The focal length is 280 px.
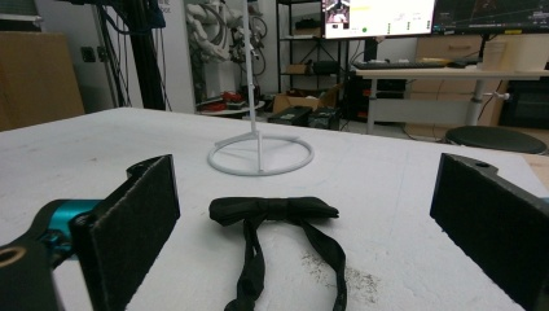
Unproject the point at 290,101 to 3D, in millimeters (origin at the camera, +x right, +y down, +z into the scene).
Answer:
(155, -513, 2723)

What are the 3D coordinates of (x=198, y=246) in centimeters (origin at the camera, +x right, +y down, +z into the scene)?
(-5.5, 6.6, 20.3)

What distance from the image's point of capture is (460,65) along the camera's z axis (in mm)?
1379

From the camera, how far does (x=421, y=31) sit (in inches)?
60.45

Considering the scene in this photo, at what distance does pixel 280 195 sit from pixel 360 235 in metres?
0.087

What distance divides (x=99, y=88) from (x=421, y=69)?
6.987 ft

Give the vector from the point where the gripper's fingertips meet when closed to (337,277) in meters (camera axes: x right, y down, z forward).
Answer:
(0.028, 0.065, 0.051)

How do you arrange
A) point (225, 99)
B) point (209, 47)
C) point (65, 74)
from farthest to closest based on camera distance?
1. point (225, 99)
2. point (209, 47)
3. point (65, 74)

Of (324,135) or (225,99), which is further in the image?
(225,99)

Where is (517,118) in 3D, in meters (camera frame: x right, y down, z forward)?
(1.766, -0.265, 2.033)

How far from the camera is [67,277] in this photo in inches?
7.07

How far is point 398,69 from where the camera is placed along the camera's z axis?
1.392 m

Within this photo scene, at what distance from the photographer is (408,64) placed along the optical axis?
144.2 centimetres

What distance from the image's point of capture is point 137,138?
18.09 inches

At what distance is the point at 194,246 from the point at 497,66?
1.519 metres

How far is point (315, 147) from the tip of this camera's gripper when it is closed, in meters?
0.282

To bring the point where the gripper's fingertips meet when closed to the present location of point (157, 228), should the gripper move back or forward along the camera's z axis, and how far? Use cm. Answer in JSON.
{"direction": "back", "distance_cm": 3.5}

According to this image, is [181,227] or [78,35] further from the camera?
[78,35]

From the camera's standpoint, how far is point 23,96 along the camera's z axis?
5.315ft

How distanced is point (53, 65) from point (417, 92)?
2560 mm

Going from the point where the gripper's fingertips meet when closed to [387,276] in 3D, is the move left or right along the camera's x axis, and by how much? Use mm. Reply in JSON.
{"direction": "right", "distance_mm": 60}

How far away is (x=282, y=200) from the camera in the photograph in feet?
0.738

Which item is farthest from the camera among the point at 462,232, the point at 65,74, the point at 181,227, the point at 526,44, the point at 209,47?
the point at 209,47

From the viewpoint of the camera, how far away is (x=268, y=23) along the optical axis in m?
3.281

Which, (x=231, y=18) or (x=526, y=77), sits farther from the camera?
(x=231, y=18)

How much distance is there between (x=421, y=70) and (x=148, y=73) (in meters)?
1.317

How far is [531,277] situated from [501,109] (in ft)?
8.430
